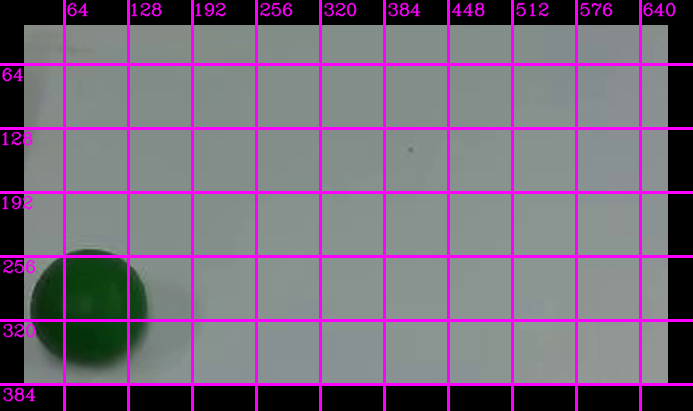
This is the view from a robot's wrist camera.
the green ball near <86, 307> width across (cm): 4
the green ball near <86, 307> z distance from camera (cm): 45
